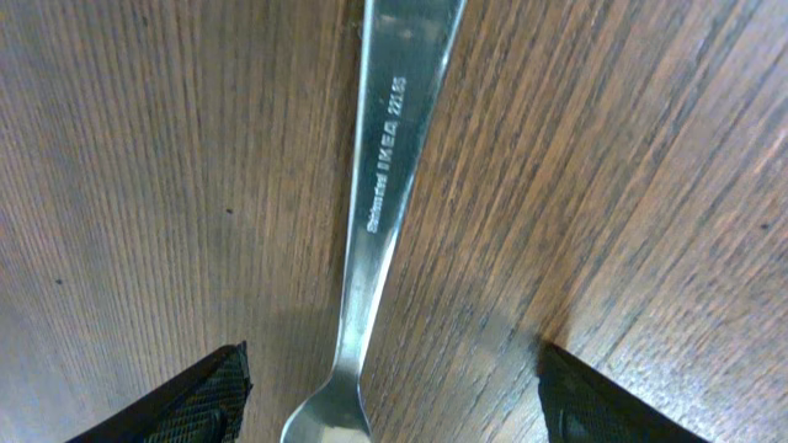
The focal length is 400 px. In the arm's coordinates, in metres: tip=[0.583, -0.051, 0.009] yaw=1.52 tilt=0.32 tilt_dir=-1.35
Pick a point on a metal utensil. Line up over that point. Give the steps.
Metal utensil: at (409, 25)
Spot straight below the gripper: (402, 335)
Error right in the picture ≈ 0.000 m
Error up in the picture ≈ 0.072 m
Picture right, in the arm's axes = (cos(yaw), sin(yaw)) = (cos(1.52), sin(1.52)) = (0.051, 0.999)
Picture up, in the arm's axes = (-sin(yaw), cos(yaw)) = (-0.999, 0.051)
Move = error right × picture right + error up × picture up = 0.000 × (0.051, 0.999) + 0.072 × (-0.999, 0.051) = (-0.072, 0.004) m
Goal = tip + move = (0.583, -0.051) + (-0.072, 0.004) = (0.511, -0.047) m
Distance to move = √((-0.072)² + 0.004²) = 0.072 m
Lined up before moving (within 0.02 m)? 0.072 ≥ 0.02, so no
